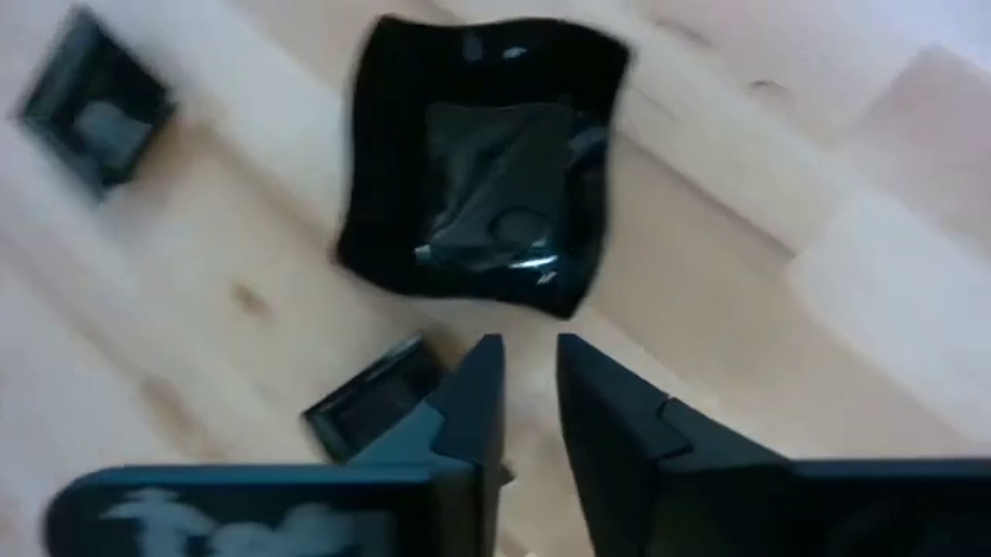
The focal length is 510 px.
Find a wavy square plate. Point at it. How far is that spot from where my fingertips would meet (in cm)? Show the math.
Where the fingertips would meet: pixel (543, 360), depth ≈ 10.9 cm
Wavy square plate: pixel (479, 163), depth ≈ 18.7 cm
Ahead = object depth − fingertip depth = 18.7 − 10.9 = 7.8 cm
Right of the fingertips ≈ -1.6 cm
Down from the fingertips ≈ -6.0 cm
Total distance = √(ahead² + right² + down²) = √(7.8² + (-1.6)² + (-6.0)²) = 10.0 cm
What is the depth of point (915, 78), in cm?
15.7
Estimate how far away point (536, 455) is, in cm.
19.2
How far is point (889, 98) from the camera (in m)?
0.159
